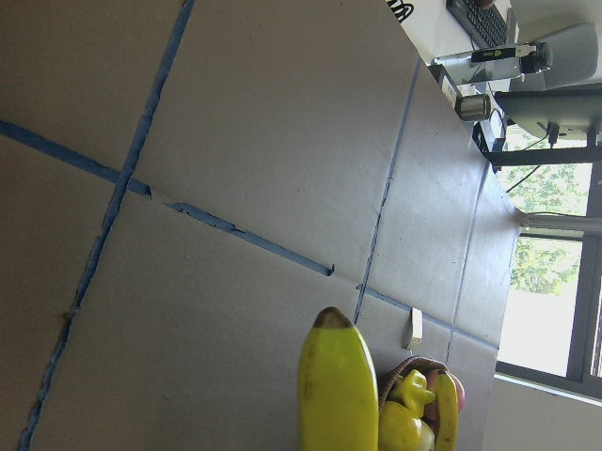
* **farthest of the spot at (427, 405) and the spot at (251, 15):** spot at (427, 405)
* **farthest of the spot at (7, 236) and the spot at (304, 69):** spot at (304, 69)
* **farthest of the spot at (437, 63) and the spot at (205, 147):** spot at (437, 63)
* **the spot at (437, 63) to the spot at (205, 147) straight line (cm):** 75
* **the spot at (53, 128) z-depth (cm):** 30
